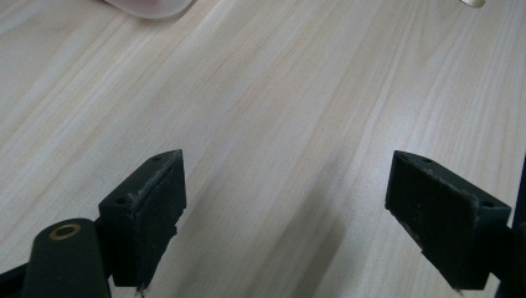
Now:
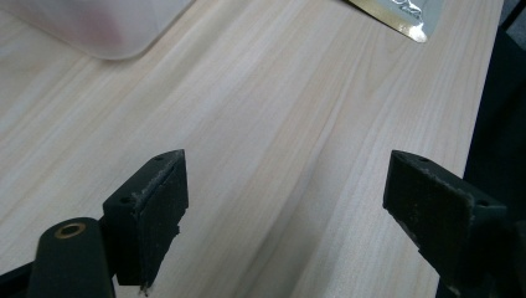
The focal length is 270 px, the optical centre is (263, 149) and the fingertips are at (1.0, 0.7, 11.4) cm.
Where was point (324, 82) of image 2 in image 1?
[376, 48]
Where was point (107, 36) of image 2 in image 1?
out of view
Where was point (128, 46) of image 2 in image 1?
[166, 3]
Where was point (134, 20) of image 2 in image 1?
out of view
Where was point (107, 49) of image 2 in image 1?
[144, 5]
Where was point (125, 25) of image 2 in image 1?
out of view
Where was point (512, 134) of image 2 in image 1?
out of view
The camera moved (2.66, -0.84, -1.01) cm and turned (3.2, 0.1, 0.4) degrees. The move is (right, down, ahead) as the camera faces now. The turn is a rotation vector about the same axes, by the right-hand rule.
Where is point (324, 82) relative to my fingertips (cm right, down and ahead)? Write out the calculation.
Match in image 1: (376, 48)
Lens distortion: small
Corrected for the turn = (376, 48) rotated by (-3.2, -0.1, -0.4) degrees = (373, 64)
Shift in x = 373 − 324 = 49 px
Pixels from centre = 373 − 263 = 110 px
Depth = (focal length × move right − pixels from centre × move ahead) / shift = (270 × 2.66 − 110 × (-1.01)) / 49 = (718.2 − (-111.1)) / 49 = 829.3 / 49 = 16.9 cm
Right of the camera = (x − centre x) × depth / focal length = (324 − 263) × 16.9 / 270 = 3.8 cm
Down from the camera = (y − centre y) × depth / focal length = (82 − 149) × 16.9 / 270 = -4.2 cm
Offset = (right, down, depth) − fingertips = (3.8, -4.2, 16.9) − (1.0, 0.7, 11.4) = (2.8, -4.9, 5.5) cm
Would the fingertips close on that exact spot? no
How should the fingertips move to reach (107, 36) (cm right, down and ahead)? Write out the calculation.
Match in image 1: out of view, so can't triangulate
Estimated depth ≈ 13.0 cm
Right of the camera = (x − centre x) × depth / focal length = (107 − 263) × 13.0 / 270 = -7.5 cm
Down from the camera = (y − centre y) × depth / focal length = (36 − 149) × 13.0 / 270 = -5.4 cm
Offset = (right, down, depth) − fingertips = (-7.5, -5.4, 13.0) − (1.0, 0.7, 11.4) = (-8.5, -6.1, 1.6) cm
Would the fingertips close on that exact spot? no
